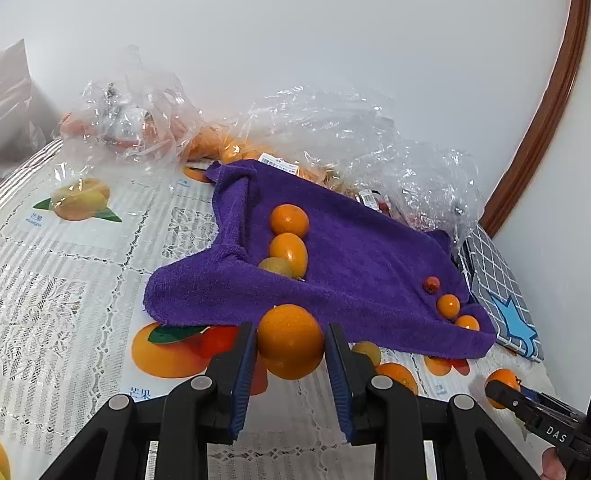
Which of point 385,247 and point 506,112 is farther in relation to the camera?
point 506,112

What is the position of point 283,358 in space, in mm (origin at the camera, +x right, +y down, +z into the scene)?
(-5, 48, 105)

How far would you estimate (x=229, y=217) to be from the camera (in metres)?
0.221

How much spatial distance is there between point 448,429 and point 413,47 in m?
0.580

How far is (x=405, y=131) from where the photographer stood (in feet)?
1.673

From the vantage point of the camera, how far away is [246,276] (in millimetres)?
168

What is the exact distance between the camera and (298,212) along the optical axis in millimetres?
279

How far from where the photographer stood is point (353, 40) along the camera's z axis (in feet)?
1.266

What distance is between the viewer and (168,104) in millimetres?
278

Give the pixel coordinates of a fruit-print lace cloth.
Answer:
[47, 262]

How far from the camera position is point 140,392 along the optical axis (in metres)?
0.109

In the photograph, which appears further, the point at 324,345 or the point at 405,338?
the point at 405,338

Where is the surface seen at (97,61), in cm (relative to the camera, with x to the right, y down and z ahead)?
(-32.7, -31.1, 30.3)

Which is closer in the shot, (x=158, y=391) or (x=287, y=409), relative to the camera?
(x=158, y=391)

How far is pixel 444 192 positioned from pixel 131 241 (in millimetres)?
470

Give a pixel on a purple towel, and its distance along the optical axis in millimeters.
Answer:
(352, 258), 313 millimeters

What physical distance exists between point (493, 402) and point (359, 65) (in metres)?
0.528

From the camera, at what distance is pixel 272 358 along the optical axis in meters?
0.106

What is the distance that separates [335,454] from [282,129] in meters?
0.410

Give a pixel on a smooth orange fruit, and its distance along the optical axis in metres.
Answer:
[290,340], 0.105 metres
